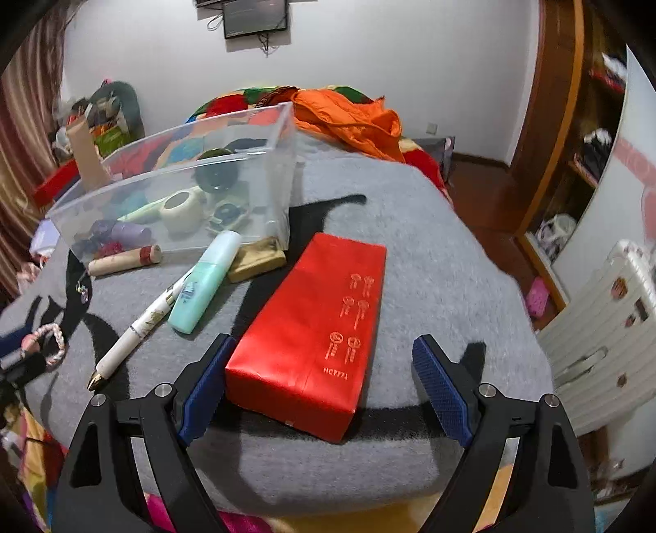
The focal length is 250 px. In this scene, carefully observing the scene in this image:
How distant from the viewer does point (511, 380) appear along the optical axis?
0.106m

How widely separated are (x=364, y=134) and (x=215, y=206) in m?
0.376

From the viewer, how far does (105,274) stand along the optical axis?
168 mm

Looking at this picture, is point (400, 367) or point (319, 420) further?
point (400, 367)

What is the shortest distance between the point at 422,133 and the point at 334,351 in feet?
6.741

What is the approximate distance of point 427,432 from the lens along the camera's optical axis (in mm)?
94

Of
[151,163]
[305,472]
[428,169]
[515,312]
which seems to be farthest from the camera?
[428,169]

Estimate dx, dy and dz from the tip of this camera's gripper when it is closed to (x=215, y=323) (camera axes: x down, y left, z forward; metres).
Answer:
(-0.006, 0.064, 0.009)

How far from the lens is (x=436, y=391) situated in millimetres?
83

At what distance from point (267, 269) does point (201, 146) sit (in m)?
0.210

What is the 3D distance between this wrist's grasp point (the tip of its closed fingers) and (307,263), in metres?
0.046

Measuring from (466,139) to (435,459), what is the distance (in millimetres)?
2272

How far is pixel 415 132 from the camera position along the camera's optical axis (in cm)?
164.3

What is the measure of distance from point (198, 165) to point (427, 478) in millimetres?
204

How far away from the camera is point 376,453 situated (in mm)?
90

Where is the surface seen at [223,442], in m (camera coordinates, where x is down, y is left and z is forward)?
(0.078, 0.046, 0.090)

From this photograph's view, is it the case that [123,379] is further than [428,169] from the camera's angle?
No

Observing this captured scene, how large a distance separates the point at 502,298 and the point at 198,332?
7.97 inches

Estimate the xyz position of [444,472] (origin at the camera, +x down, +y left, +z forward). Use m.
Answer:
(0.092, -0.056, 0.079)

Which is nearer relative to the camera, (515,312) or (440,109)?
(515,312)

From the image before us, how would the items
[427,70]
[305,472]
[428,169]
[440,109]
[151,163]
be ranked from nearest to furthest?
1. [305,472]
2. [151,163]
3. [428,169]
4. [427,70]
5. [440,109]

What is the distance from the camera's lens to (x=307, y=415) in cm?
8.8

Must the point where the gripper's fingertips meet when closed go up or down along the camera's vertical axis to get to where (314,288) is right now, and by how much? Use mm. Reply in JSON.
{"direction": "up", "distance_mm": 28}

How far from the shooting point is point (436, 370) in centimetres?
8.5

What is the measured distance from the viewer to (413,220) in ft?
0.648

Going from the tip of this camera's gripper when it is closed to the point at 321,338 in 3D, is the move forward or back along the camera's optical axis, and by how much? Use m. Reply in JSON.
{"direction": "back", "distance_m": 0.024}

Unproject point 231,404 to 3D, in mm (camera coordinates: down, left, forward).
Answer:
(63, 44, 104)
